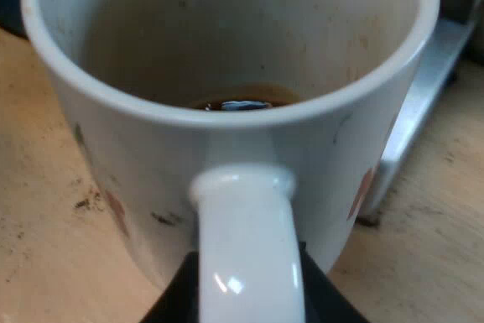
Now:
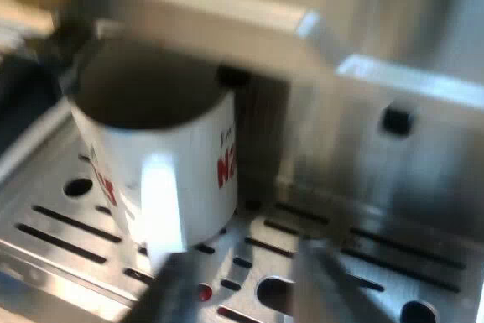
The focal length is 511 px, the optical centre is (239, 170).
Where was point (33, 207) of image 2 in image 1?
out of view
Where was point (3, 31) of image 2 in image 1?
out of view
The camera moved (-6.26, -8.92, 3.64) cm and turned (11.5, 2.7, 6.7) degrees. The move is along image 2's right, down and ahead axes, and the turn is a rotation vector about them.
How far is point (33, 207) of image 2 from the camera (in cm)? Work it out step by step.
Match in image 1: out of view, so can't triangulate
Depth by eye: about 34.7 cm
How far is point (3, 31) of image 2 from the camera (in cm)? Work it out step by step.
Match in image 1: out of view, so can't triangulate
Depth by eye: about 58.9 cm
